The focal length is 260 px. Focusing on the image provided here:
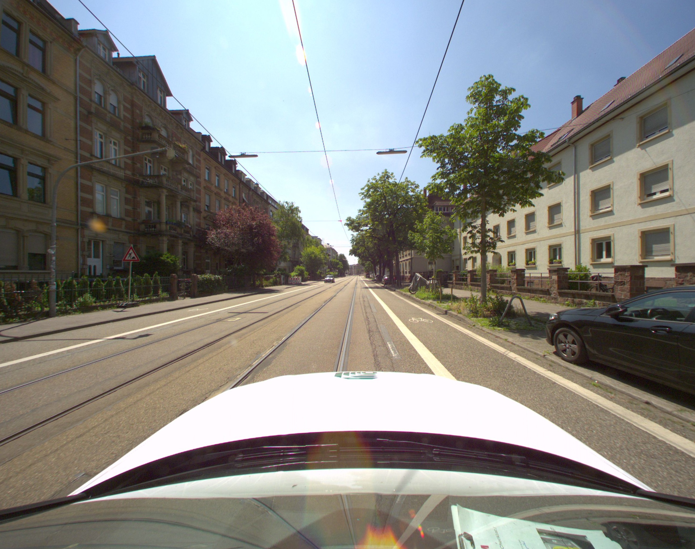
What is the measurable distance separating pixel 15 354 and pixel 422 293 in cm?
1560

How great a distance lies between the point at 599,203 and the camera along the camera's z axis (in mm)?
15917

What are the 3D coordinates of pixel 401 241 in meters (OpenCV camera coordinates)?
(6.19, -3.91, 32.64)

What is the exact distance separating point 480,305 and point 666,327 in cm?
672

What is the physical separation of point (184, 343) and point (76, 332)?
180 inches

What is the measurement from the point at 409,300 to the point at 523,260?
13869mm

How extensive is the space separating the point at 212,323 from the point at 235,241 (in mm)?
17376

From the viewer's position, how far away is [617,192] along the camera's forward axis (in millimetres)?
14655

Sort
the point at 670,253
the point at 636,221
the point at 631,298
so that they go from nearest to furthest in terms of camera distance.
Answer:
the point at 631,298 < the point at 670,253 < the point at 636,221

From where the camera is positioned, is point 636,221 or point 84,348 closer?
point 84,348

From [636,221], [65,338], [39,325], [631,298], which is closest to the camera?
[631,298]

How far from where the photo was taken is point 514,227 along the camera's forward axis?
80.5 feet

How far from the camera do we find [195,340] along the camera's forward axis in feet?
20.2

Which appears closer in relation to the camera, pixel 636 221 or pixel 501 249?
pixel 636 221

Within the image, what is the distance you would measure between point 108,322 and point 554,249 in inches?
1045

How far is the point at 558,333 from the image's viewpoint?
4791mm

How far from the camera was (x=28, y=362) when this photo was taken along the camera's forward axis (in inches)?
183

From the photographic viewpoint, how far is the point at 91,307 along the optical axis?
11052 millimetres

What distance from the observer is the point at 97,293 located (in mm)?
11774

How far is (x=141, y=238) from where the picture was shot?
2058 centimetres

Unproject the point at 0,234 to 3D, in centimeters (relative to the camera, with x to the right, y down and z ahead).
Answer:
(-1719, -188, 1272)

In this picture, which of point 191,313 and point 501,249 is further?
point 501,249

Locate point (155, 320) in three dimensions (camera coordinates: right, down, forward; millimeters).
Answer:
(-6945, 1657, 9163)
